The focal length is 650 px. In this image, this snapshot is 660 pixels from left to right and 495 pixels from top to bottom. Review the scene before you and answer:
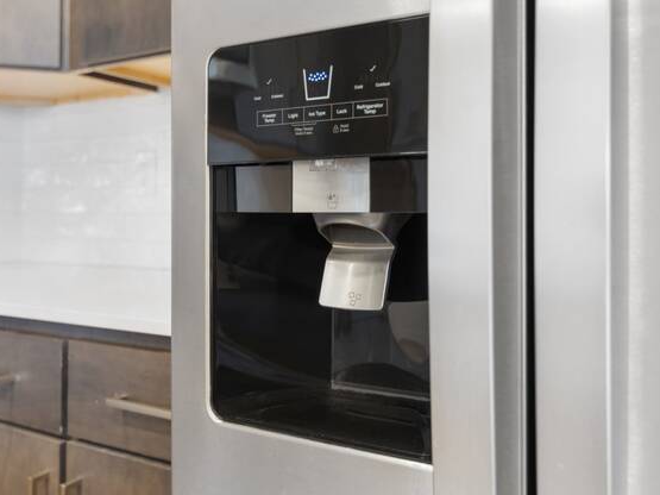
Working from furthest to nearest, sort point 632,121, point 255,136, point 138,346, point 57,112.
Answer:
point 57,112 > point 138,346 > point 255,136 > point 632,121

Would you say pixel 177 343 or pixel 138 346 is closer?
pixel 177 343

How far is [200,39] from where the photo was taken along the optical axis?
0.65m

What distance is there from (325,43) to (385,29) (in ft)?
0.19

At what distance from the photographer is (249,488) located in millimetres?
634

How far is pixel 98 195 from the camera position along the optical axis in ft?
5.89

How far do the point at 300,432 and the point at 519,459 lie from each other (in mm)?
208

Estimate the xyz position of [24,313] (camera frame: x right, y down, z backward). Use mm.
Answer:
(-506, 109, -1078)

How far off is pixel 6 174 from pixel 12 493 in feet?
3.74

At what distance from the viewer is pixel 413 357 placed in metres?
0.69

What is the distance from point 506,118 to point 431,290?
14 cm

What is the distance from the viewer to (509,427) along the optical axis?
0.50 m

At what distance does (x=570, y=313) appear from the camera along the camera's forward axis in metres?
0.47

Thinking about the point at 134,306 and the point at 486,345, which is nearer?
the point at 486,345

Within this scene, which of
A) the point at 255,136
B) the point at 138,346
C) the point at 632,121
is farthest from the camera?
the point at 138,346

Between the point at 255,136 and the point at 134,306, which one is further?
the point at 134,306

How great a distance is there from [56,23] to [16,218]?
0.82 metres

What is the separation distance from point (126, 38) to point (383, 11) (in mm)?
862

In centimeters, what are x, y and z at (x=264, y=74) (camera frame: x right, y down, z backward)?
(-6, -16, -62)

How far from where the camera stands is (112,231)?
1.78 meters

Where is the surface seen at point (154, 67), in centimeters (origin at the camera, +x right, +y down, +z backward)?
(-38, -38, -139)

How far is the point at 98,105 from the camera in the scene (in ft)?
5.85

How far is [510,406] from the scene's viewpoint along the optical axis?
1.63 ft
